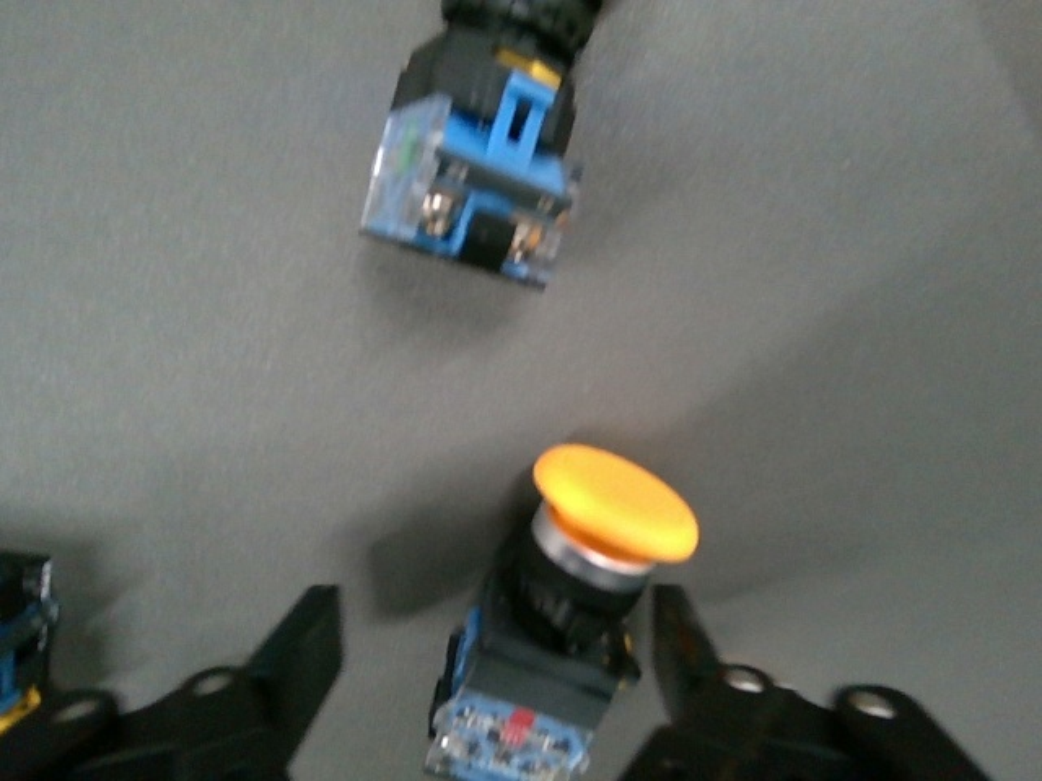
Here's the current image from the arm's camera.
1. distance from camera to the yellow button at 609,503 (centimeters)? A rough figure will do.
14 cm
